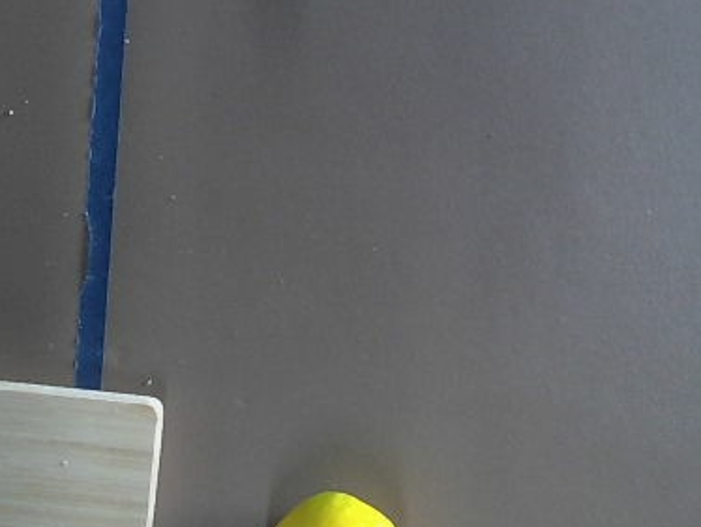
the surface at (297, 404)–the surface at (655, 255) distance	0.147 metres
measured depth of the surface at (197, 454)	0.319 metres
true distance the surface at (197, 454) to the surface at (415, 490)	0.084 metres
